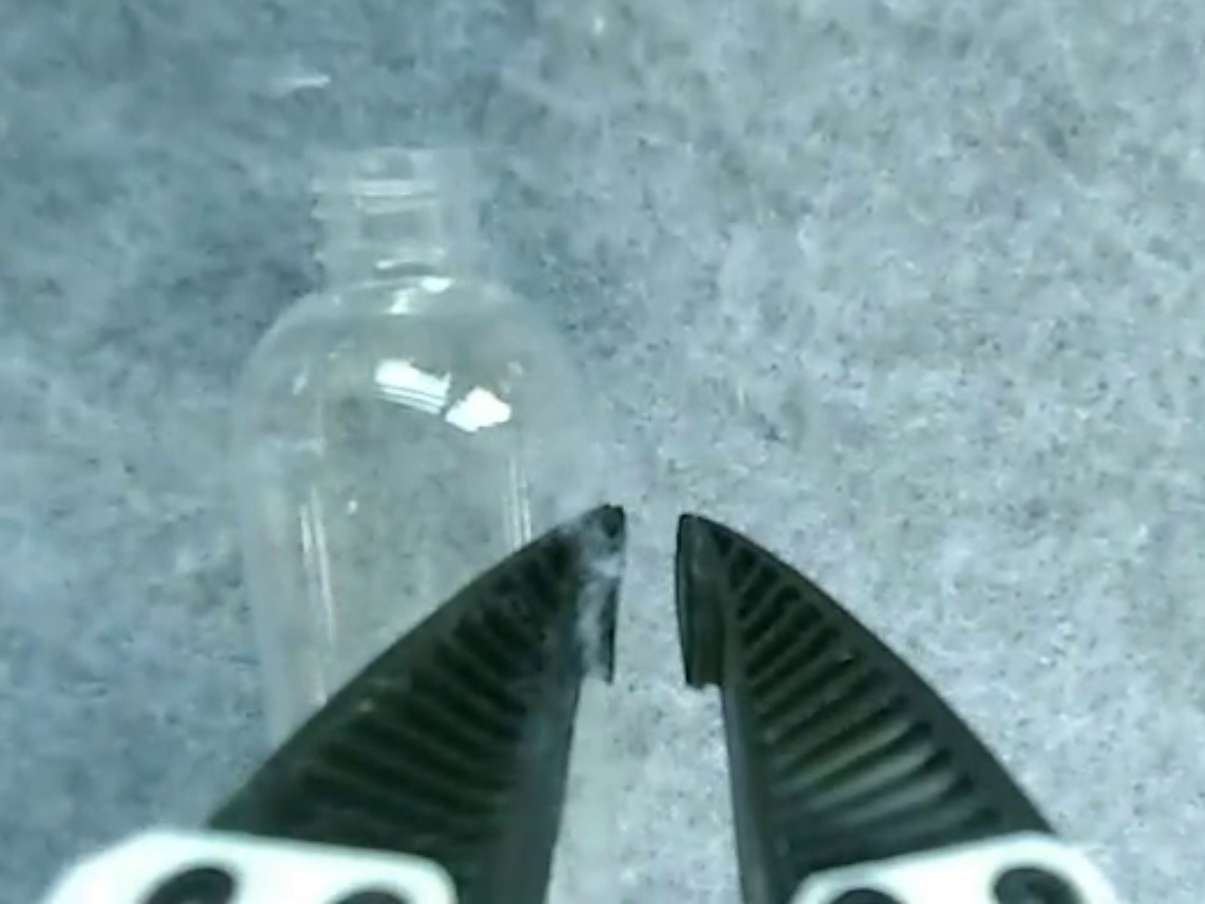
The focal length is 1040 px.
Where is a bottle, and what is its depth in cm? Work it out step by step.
Pixel: (411, 423)
Opposite edges: (235, 456), (587, 417)
Apparent size = sqrt((587 - 235)^2 + (456 - 417)^2) = 354 px
Actual size: about 4.8 cm
Distance from the camera = focal length * actual size / apparent size = 1040 * 4.8 / 354 = 14.1 cm
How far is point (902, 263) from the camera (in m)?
0.153
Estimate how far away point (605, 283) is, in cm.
14.8
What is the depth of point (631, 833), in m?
0.162
